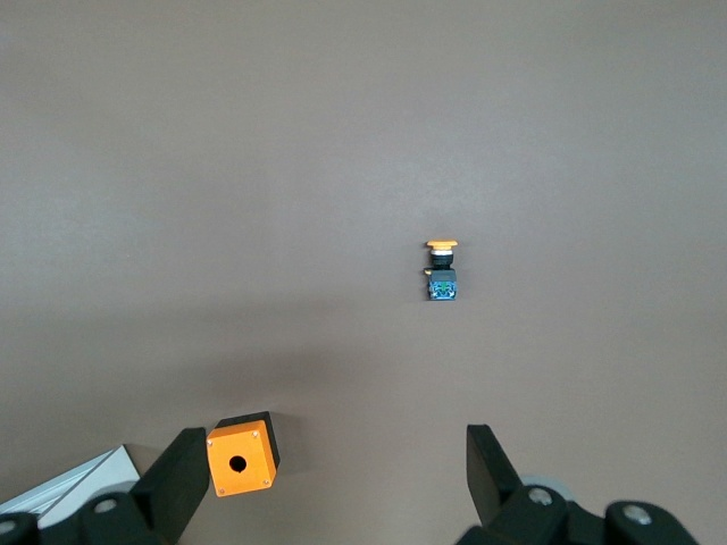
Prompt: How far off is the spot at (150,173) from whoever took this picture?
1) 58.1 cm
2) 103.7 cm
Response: 1

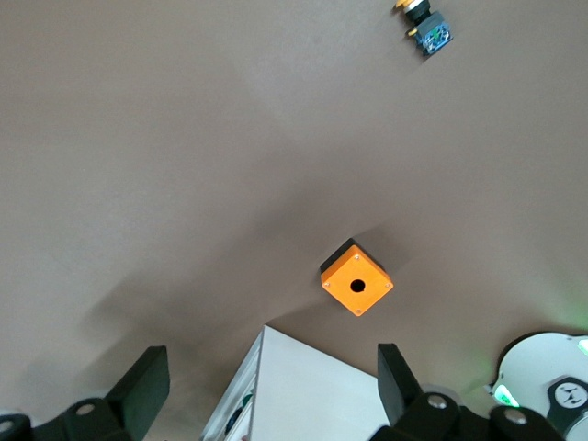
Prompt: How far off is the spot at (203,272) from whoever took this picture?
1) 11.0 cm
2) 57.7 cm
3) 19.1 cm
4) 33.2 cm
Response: 2

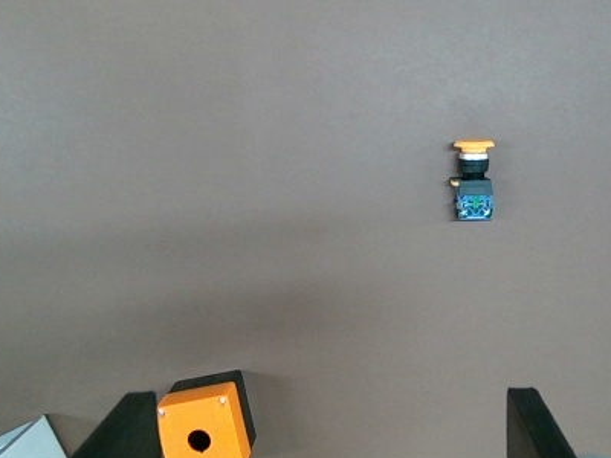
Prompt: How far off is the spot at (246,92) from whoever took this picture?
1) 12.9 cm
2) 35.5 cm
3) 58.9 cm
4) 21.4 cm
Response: 3

